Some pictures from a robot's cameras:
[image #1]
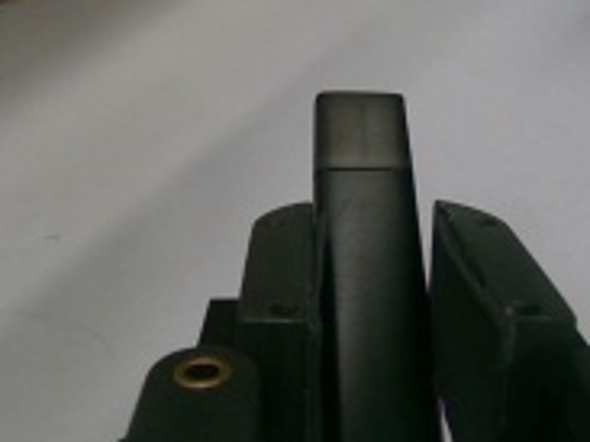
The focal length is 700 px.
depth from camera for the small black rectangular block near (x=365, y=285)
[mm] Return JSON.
{"answer_mm": 92}
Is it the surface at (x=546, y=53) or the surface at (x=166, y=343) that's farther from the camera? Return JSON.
{"answer": "surface at (x=546, y=53)"}
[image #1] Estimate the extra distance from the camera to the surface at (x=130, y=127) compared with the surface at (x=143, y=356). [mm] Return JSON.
{"answer_mm": 44}
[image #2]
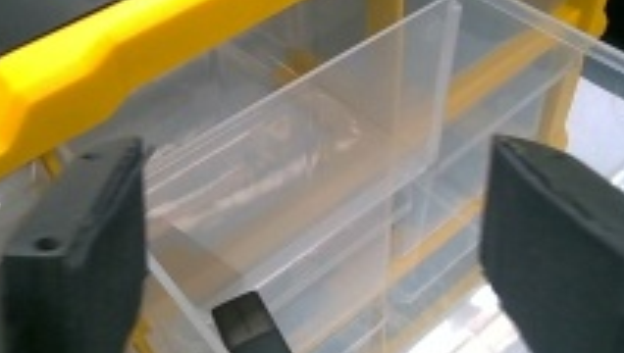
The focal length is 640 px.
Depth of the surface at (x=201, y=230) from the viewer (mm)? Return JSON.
{"answer_mm": 204}
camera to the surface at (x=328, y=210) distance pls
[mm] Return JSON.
{"answer_mm": 239}
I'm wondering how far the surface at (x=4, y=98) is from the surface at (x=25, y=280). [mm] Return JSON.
{"answer_mm": 68}
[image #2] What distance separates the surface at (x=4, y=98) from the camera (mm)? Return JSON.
{"answer_mm": 128}
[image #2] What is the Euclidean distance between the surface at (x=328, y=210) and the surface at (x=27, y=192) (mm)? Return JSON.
{"answer_mm": 124}
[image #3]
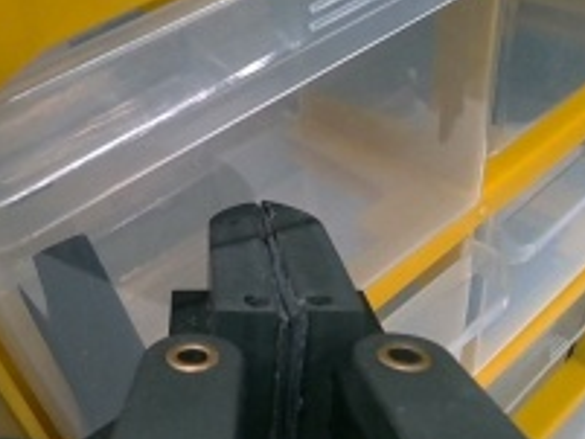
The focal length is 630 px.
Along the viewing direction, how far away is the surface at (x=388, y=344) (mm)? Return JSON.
{"answer_mm": 79}
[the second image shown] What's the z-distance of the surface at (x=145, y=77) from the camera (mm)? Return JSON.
{"answer_mm": 149}
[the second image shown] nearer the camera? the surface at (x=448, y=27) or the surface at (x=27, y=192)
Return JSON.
{"answer": "surface at (x=27, y=192)"}
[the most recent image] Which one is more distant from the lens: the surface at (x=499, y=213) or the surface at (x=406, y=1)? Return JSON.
{"answer": "surface at (x=499, y=213)"}
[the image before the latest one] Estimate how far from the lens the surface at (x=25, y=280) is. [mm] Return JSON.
{"answer_mm": 74}
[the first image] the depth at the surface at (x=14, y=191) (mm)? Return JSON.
{"answer_mm": 229}
